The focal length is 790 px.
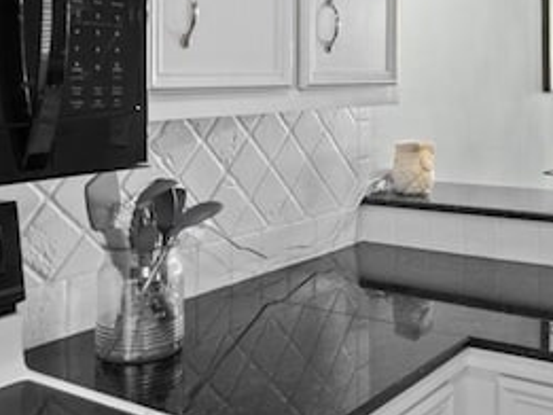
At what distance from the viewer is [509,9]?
293 cm

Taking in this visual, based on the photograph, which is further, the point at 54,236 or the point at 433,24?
the point at 433,24

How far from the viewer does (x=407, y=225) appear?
2183 millimetres

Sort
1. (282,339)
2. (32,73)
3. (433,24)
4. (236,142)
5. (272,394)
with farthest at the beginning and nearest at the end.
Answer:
1. (433,24)
2. (236,142)
3. (282,339)
4. (272,394)
5. (32,73)

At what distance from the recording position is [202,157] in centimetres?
176

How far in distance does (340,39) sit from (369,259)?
25.8 inches

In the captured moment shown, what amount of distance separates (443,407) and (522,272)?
0.58m

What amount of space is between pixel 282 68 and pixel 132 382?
63 centimetres

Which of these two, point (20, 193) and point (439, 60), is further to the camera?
point (439, 60)

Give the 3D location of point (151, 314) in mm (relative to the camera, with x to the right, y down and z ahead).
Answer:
(-205, 177, 1416)

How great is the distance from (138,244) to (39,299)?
27 centimetres

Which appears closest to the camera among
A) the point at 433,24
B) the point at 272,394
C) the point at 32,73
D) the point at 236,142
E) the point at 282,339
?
the point at 32,73

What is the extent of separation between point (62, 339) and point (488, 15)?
1.94 metres

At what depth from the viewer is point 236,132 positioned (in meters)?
1.83

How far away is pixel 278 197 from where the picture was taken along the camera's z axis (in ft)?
6.50

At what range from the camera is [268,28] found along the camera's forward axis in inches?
58.8

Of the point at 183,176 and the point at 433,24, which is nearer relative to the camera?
the point at 183,176

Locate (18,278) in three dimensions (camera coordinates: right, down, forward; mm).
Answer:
(-387, 102, 1302)

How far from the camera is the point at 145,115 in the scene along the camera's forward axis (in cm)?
116

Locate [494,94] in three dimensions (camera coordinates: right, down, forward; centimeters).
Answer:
(81, -42, 283)

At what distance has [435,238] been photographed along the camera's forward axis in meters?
2.13

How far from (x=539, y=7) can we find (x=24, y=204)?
2421 mm

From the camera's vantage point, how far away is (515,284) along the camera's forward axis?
181cm
